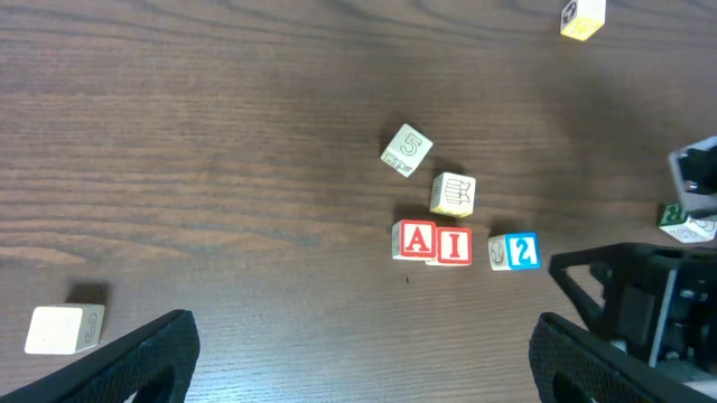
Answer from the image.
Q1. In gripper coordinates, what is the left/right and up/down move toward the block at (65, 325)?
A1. 20.0 centimetres left, 11.0 centimetres down

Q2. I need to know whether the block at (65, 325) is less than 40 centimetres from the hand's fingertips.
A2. Yes

